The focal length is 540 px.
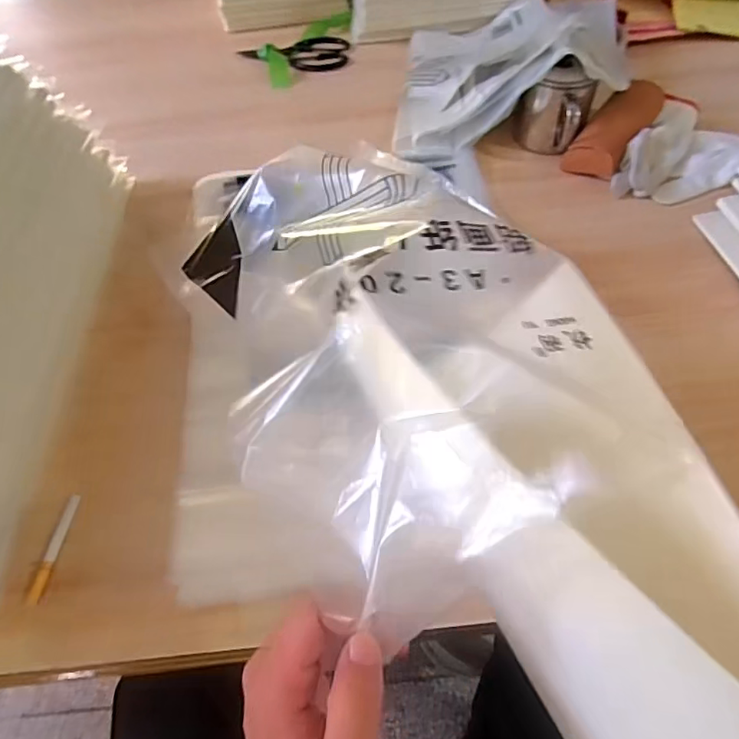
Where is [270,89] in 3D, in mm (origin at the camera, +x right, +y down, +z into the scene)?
(-146, -413, 791)

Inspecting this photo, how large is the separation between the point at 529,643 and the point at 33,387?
0.409 meters

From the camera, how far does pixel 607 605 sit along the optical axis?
23.6 centimetres

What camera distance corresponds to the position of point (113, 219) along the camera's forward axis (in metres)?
0.604

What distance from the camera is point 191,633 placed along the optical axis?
377 mm

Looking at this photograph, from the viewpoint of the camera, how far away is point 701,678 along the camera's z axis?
0.718ft

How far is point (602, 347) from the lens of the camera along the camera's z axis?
32.0cm

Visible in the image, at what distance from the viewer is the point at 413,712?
3.271 feet

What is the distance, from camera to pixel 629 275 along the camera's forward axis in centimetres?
56.1

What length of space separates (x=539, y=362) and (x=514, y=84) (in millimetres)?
448

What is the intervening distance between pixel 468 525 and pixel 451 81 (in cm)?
62.5

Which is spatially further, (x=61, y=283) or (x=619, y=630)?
(x=61, y=283)

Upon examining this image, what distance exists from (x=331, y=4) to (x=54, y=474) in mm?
852

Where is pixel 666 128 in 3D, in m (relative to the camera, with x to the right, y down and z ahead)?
(0.352, -0.286, 0.637)

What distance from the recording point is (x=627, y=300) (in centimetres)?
54.3

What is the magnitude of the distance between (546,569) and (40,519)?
375 millimetres

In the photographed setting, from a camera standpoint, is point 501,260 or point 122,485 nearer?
point 501,260

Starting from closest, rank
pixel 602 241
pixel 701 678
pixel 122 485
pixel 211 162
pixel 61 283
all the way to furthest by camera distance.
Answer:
pixel 701 678 < pixel 122 485 < pixel 61 283 < pixel 602 241 < pixel 211 162

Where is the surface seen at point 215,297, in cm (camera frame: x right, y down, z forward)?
(-13.9, -6.5, 48.6)

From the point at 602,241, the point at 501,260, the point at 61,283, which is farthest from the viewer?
the point at 602,241

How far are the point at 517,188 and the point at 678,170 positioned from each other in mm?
181

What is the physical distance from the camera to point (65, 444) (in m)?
0.448
